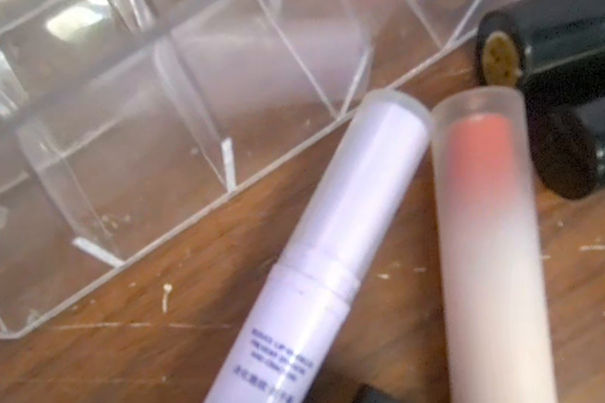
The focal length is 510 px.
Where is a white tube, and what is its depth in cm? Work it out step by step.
Location: (301, 308)
Opposite edges: (270, 272), (347, 311)
Apparent size = sqrt((347 - 270)^2 + (311 - 272)^2) = 86 px
True size ≈ 1.7 cm
Depth = focal length * true size / apparent size = 510 * 1.7 / 86 = 10.1 cm
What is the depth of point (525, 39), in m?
0.107
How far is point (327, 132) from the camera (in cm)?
12.2
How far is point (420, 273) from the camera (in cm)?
11.8
